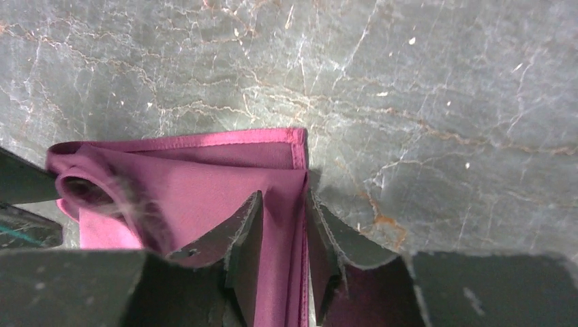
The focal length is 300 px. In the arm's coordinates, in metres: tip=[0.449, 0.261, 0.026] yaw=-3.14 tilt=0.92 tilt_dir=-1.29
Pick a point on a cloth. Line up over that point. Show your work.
Cloth: pixel (193, 174)
Where the gripper would land: (288, 196)
Gap right in the picture ≈ -0.063 m
Gap up in the picture ≈ 0.010 m
Picture right, in the arm's axes = (cos(yaw), sin(yaw)) = (cos(-3.14), sin(-3.14)) = (-1.000, -0.002)
Picture up, in the arm's axes = (-sin(yaw), cos(yaw)) = (0.002, -1.000)
Move = gap right × picture right + gap up × picture up = -0.063 × (-1.000, -0.002) + 0.010 × (0.002, -1.000) = (0.063, -0.010) m
Target = tip + move = (0.449, 0.261) + (0.063, -0.010) = (0.512, 0.251) m
Distance to move = √(0.063² + (-0.010)²) = 0.064 m
Lined up before moving (within 0.02 m)? 0.064 ≥ 0.02, so no
